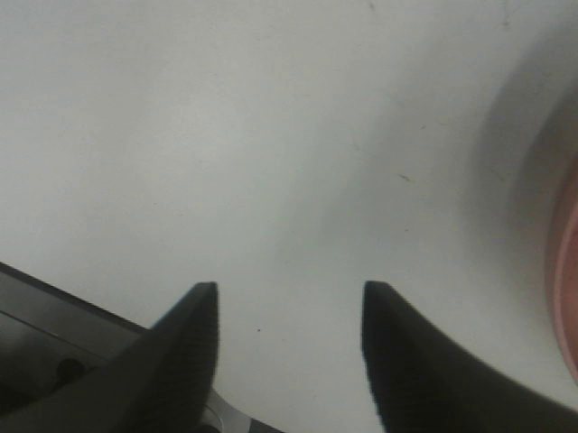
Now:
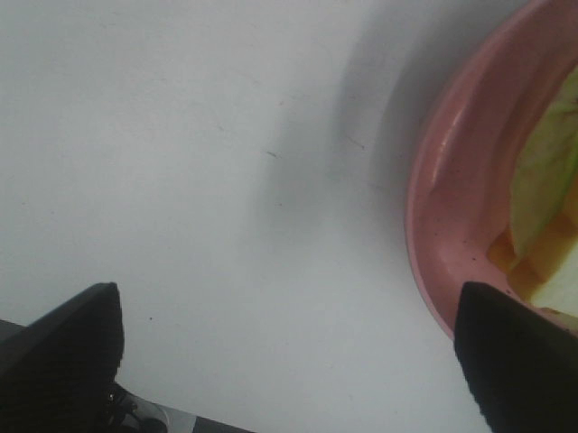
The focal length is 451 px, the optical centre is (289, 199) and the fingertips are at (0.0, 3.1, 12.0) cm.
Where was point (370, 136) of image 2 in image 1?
[512, 170]
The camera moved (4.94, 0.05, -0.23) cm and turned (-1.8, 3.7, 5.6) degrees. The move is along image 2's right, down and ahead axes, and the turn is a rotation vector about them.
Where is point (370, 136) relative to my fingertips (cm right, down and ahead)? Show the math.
Same point in image 1: (512, 170)
Lens distortion: small
With the camera's turn undone = (512, 170) rotated by (1.8, -3.7, -5.6) degrees = (473, 137)
Shift in x = 473 - 370 = 103 px
Pixels from centre = 473 - 289 = 184 px
Depth = (focal length × move right - pixels from centre × move ahead) / shift = (451 × 4.94 - 184 × (-0.23)) / 103 = (2227.94 - (-42.32)) / 103 = 2270.26 / 103 = 22.0 cm
Right of the camera = (x - centre x) × depth / focal length = (370 - 289) × 22.0 / 451 = 4.0 cm
Down from the camera = (y - centre y) × depth / focal length = (136 - 199) × 22.0 / 451 = -3.1 cm
Offset = (right, down, depth) - fingertips = (4.0, -3.1, 22.0) - (0.0, 3.1, 12.0) = (4.0, -6.2, 10.0) cm
If I closed now, would that point be between the fingertips? no
